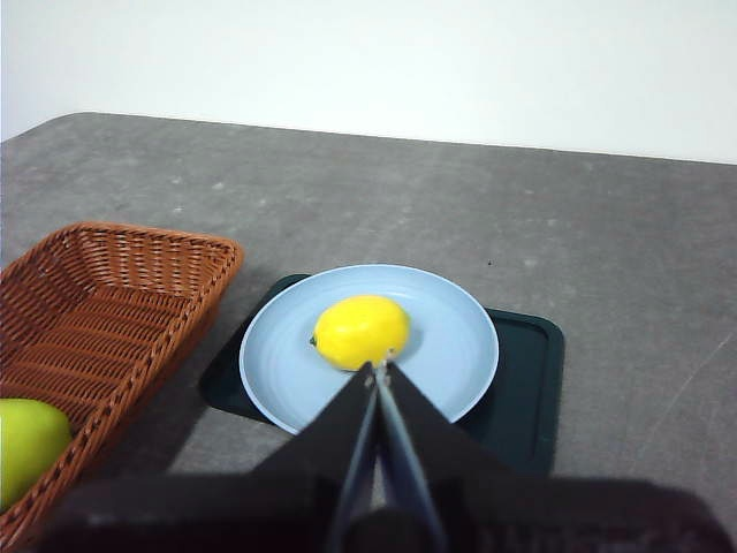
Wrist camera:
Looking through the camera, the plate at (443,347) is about 17 in away.
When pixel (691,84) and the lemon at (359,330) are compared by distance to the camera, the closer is the lemon at (359,330).
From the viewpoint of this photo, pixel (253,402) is 14 in away.
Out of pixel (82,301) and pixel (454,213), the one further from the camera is pixel (454,213).
